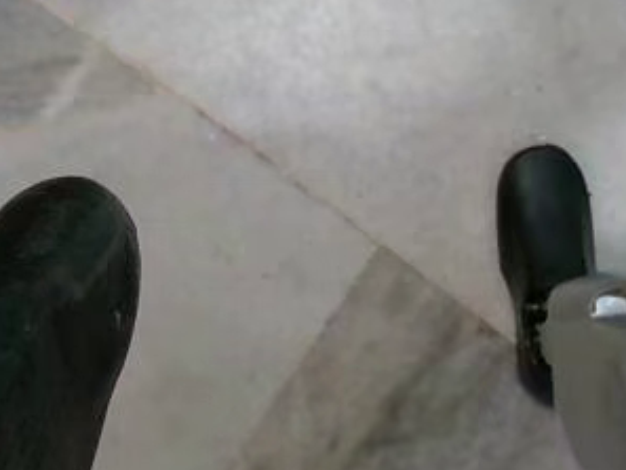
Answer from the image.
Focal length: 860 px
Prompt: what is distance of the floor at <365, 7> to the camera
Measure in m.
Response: Approximately 0.647 meters

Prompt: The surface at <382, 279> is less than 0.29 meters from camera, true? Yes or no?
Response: No

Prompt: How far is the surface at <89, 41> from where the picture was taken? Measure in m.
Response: Approximately 0.678 meters

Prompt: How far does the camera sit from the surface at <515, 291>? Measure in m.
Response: Approximately 0.631 meters

